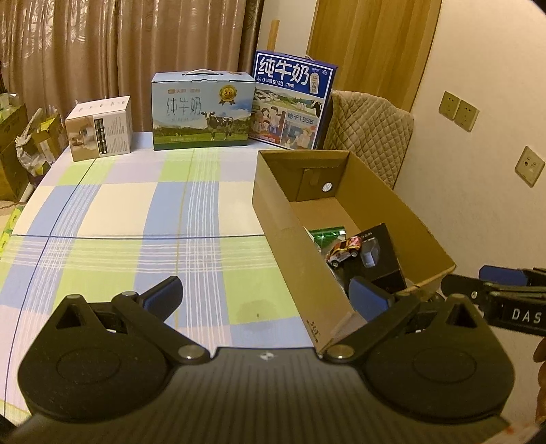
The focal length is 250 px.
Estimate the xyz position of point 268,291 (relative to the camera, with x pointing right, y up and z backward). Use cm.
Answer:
(0.2, -11.6, -39.2)

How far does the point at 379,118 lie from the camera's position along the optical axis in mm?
814

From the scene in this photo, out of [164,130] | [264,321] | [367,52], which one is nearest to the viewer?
[264,321]

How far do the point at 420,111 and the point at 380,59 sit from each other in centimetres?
27.7

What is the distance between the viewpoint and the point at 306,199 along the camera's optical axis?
57.5 centimetres

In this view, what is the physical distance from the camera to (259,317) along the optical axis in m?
0.354

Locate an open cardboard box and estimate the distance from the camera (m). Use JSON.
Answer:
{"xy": [290, 218], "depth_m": 0.349}

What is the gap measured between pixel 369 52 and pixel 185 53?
108.9 centimetres

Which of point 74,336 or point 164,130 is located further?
point 164,130

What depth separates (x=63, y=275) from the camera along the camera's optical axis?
329 mm

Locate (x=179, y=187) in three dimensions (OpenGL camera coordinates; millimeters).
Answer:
(-198, 69, -551)

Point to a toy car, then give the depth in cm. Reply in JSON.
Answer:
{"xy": [343, 251], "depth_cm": 36.2}

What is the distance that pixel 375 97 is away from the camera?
2.549 ft

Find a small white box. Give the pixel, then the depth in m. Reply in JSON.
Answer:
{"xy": [101, 128], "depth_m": 0.537}

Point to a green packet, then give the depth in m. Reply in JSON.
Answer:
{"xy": [329, 234], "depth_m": 0.455}

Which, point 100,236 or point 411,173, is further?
point 411,173

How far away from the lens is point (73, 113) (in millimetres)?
503

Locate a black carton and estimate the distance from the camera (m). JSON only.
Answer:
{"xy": [379, 252], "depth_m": 0.332}

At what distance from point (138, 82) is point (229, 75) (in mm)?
1044

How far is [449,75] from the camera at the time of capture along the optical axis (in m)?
0.637

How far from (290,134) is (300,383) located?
73.3 centimetres

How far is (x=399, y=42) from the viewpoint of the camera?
0.660 meters
